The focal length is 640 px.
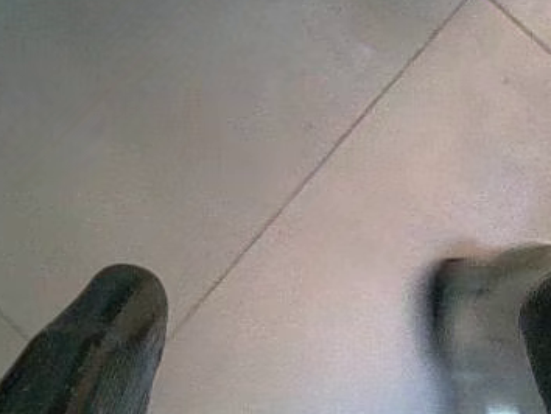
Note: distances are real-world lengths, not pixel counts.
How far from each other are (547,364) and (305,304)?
53.4 cm

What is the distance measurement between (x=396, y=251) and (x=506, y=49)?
8.47 inches

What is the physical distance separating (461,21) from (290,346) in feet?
1.16

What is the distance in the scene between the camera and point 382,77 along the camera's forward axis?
0.62 metres

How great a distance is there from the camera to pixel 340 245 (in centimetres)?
62.5

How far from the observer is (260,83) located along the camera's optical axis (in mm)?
636

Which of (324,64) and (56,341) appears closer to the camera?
(56,341)

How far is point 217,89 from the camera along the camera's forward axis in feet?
2.11

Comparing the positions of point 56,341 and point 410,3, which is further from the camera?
point 410,3

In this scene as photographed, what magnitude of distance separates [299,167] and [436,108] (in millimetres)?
143

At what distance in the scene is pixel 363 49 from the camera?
619mm

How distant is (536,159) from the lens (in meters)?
0.59

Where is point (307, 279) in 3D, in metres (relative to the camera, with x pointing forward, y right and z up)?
(0.626, 0.032, -0.072)

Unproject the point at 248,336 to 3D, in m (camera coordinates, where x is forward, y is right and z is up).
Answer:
(0.639, -0.027, -0.132)

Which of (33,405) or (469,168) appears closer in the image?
(33,405)

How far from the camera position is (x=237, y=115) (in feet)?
2.10

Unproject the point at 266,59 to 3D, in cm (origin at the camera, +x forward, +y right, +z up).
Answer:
(63.5, -0.7, 14.2)

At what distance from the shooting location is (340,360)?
61.8 cm

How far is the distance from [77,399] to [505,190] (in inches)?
23.10

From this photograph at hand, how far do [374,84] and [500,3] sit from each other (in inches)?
5.36

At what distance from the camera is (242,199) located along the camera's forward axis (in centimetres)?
64.3
